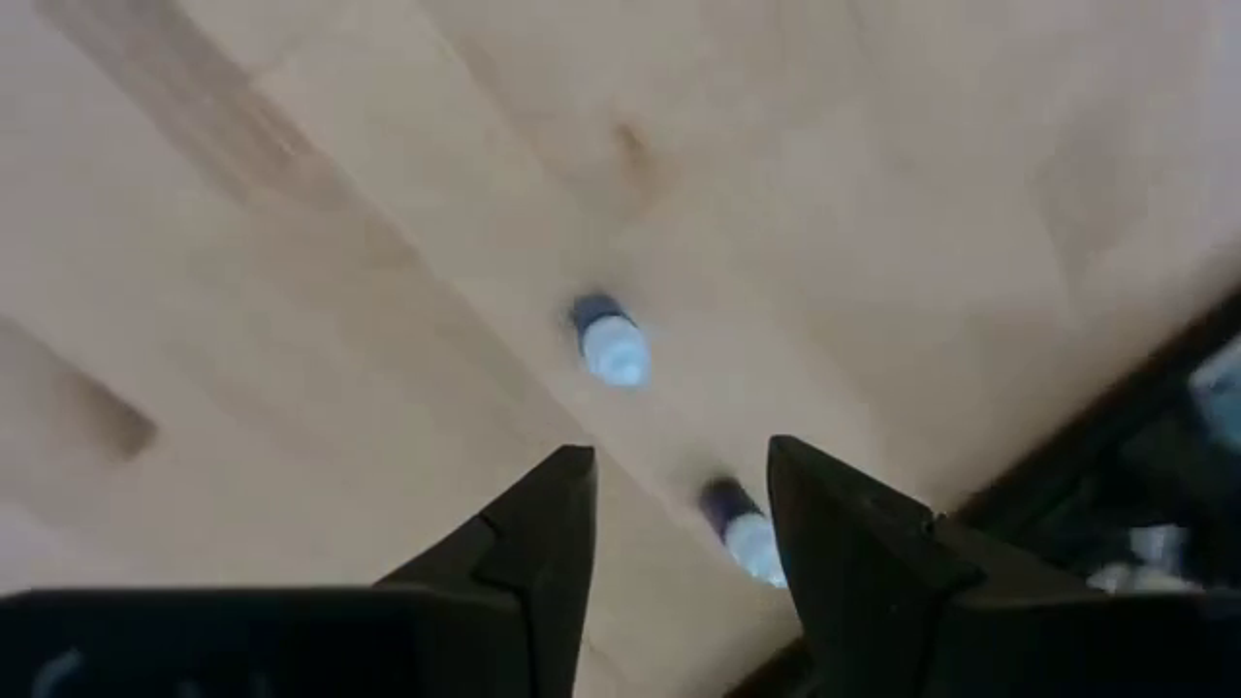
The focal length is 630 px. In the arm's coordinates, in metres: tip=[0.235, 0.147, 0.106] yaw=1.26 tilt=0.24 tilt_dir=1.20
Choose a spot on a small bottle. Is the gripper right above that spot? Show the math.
Small bottle: pixel (609, 338)
Going straight down, the gripper lands at: (574, 288)
Error right in the picture ≈ 0.008 m
Error up in the picture ≈ -0.012 m
Picture right, in the arm's axes = (cos(yaw), sin(yaw)) = (cos(1.26), sin(1.26)) = (0.306, 0.952)
Picture up, in the arm's axes = (-sin(yaw), cos(yaw)) = (-0.952, 0.306)
Move = error right · picture right + error up · picture up = 0.008 · (0.306, 0.952) + (-0.012) · (-0.952, 0.306) = (0.014, 0.004) m
New position = tip + move = (0.235, 0.147) + (0.014, 0.004) = (0.249, 0.151) m
Distance to move = √(0.014² + 0.004²) = 0.015 m
Lined up (within 0.02 m)? 0.015 < 0.02, so yes
